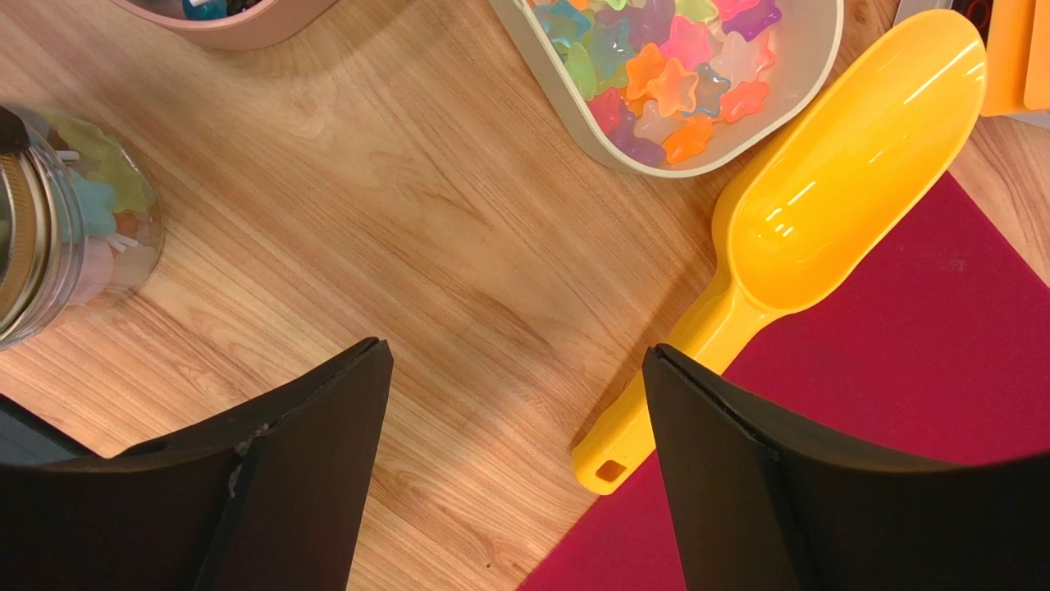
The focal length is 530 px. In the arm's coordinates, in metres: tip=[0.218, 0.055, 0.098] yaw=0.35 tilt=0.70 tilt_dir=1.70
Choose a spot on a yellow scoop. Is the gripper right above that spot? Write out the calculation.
Yellow scoop: at (837, 179)
Spot straight below the gripper: (483, 294)
Gap right in the image ≈ 0.135 m
Gap up in the image ≈ 0.048 m
Image right, in the arm's axes = (cos(yaw), sin(yaw)) = (cos(0.35), sin(0.35)) = (0.939, 0.343)
Image up, in the arm's axes = (-sin(yaw), cos(yaw)) = (-0.343, 0.939)
Move = gap right * image right + gap up * image up = 0.135 * (0.939, 0.343) + 0.048 * (-0.343, 0.939) = (0.110, 0.091) m
Target = tip + move = (0.218, 0.055) + (0.110, 0.091) = (0.328, 0.146) m
Distance to move = sqrt(0.110^2 + 0.091^2) = 0.143 m
Lined up (within 0.02 m)? 0.143 >= 0.02, so no
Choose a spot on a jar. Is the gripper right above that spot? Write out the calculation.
Jar: at (82, 224)
Spot straight below the gripper: (483, 294)
Gap right in the image ≈ -0.127 m
Gap up in the image ≈ 0.037 m
Image right, in the arm's axes = (cos(yaw), sin(yaw)) = (cos(0.35), sin(0.35)) = (0.939, 0.343)
Image up, in the arm's axes = (-sin(yaw), cos(yaw)) = (-0.343, 0.939)
Move = gap right * image right + gap up * image up = -0.127 * (0.939, 0.343) + 0.037 * (-0.343, 0.939) = (-0.132, -0.009) m
Target = tip + move = (0.218, 0.055) + (-0.132, -0.009) = (0.086, 0.046) m
Distance to move = sqrt((-0.132)^2 + (-0.009)^2) = 0.132 m
Lined up (within 0.02 m)? 0.132 >= 0.02, so no
